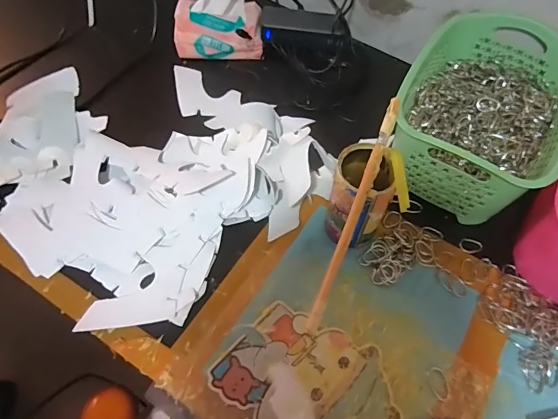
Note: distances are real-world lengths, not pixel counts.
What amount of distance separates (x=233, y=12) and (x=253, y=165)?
0.32 meters

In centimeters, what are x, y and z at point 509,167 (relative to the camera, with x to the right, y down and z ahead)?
(29.9, -5.4, 49.3)

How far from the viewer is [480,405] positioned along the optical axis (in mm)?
385

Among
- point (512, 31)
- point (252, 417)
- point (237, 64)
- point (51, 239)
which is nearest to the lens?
point (252, 417)

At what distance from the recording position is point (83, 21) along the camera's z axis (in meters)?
0.69

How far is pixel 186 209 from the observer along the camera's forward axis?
471 mm

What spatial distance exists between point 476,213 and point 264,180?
26.8 centimetres

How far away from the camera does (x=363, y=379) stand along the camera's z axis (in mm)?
396

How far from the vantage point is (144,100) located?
0.60m

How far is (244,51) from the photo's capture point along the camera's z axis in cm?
63.2

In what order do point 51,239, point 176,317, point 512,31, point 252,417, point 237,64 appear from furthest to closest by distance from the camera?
point 237,64 → point 512,31 → point 51,239 → point 176,317 → point 252,417

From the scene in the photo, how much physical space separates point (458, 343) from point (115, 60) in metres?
0.62

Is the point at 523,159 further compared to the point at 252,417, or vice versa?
the point at 523,159

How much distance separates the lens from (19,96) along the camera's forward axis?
59.1cm

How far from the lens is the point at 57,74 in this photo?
23.44 inches

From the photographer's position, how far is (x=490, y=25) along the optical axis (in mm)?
541

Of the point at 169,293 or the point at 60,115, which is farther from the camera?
the point at 60,115

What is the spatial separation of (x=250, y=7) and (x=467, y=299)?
0.55 m

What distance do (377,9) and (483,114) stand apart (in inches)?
9.62

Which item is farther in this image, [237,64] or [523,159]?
[237,64]

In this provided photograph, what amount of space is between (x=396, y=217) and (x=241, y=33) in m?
0.36

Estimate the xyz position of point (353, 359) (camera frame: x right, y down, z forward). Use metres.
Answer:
(0.080, 0.159, 0.407)

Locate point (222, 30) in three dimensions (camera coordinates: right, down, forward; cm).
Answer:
(-8.6, -27.8, 63.8)
